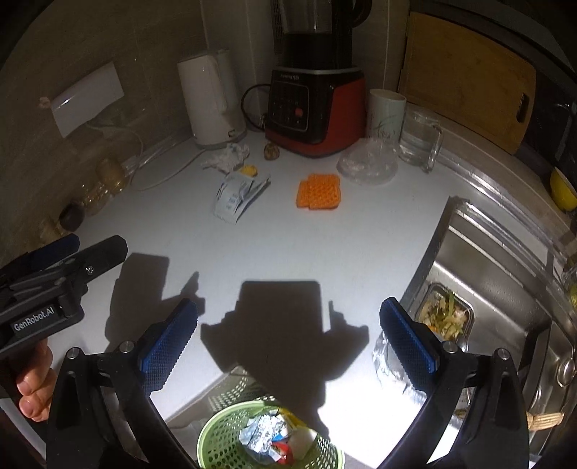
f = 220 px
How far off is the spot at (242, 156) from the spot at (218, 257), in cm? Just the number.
24.1
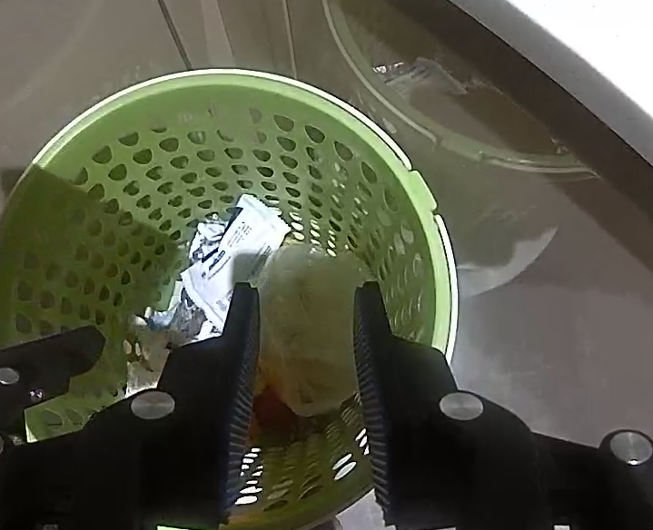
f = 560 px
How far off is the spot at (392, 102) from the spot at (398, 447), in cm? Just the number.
23.0
